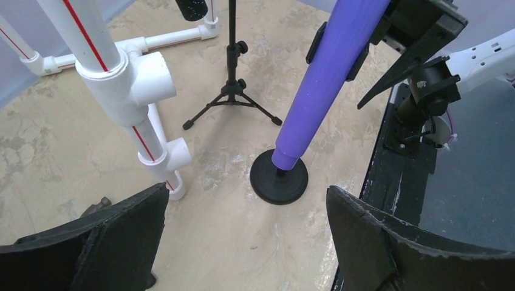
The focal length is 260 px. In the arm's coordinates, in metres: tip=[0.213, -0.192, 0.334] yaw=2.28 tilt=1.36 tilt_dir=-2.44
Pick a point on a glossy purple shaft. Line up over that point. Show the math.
Glossy purple shaft: at (356, 14)
Where the gripper would land: (243, 259)
Gap right in the picture ≈ 0.073 m
Gap up in the picture ≈ 0.118 m
Picture right, in the arm's axes = (cos(yaw), sin(yaw)) = (cos(2.28), sin(2.28)) = (-0.651, 0.759)
Picture up, in the arm's axes = (-sin(yaw), cos(yaw)) = (-0.759, -0.651)
Move = gap right × picture right + gap up × picture up = 0.073 × (-0.651, 0.759) + 0.118 × (-0.759, -0.651) = (-0.137, -0.021) m
Target = tip + move = (0.213, -0.192) + (-0.137, -0.021) = (0.076, -0.213) m
Length of the move = √((-0.137)² + (-0.021)²) = 0.139 m
Lined up to begin with (within 0.02 m)? 0.139 ≥ 0.02, so no
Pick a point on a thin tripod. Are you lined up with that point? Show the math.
Thin tripod: at (235, 86)
Where the gripper would land: (243, 259)
Gap right in the picture ≈ -0.027 m
Gap up in the picture ≈ 0.301 m
Picture right, in the arm's axes = (cos(yaw), sin(yaw)) = (cos(2.28), sin(2.28)) = (-0.651, 0.759)
Picture up, in the arm's axes = (-sin(yaw), cos(yaw)) = (-0.759, -0.651)
Move = gap right × picture right + gap up × picture up = -0.027 × (-0.651, 0.759) + 0.301 × (-0.759, -0.651) = (-0.211, -0.216) m
Target = tip + move = (0.213, -0.192) + (-0.211, -0.216) = (0.002, -0.408) m
Length of the move = √((-0.211)² + (-0.216)²) = 0.302 m
Lined up (within 0.02 m)? 0.302 ≥ 0.02, so no
